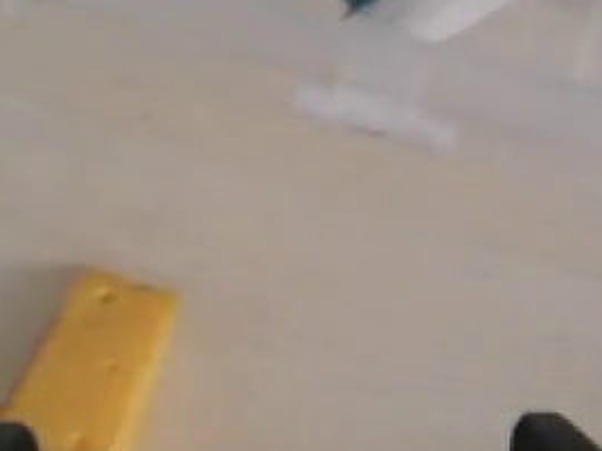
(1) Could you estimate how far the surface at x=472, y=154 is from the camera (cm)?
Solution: around 36.2cm
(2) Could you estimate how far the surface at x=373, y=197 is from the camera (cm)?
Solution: around 36.3cm
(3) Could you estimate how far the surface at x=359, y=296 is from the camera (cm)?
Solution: around 35.9cm
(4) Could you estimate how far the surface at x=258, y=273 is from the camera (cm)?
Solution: around 36.3cm
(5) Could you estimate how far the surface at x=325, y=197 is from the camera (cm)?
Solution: around 36.5cm
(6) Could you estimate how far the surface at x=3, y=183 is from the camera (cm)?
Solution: around 37.7cm
